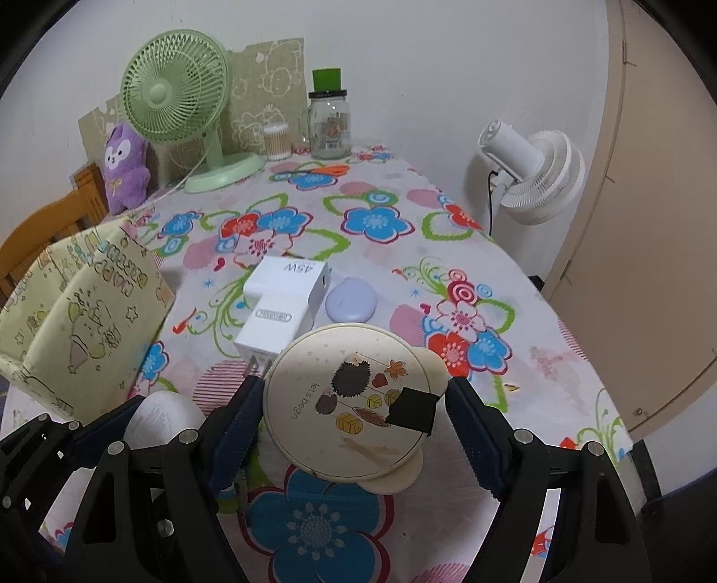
7 cm: is the black tape at pixel (x=412, y=411) farther than that from the camera? (Y/N)
Y.
I'm trying to figure out if the spot at (x=474, y=255) or the spot at (x=205, y=385) is closer to the camera. Which?
spot at (x=205, y=385)
Report the depth value at the cream round compact at pixel (x=354, y=399). Give it in cm. No need to be exact.
11
Quick sanity check: the spot at (x=507, y=438) more than 4.3 cm out from the camera? (Y/N)
Y.
the depth at the spot at (x=369, y=174) (cm)? No need to be exact.
41
What's the camera depth reading for the spot at (x=467, y=317) (cm)? No need to be exact.
20
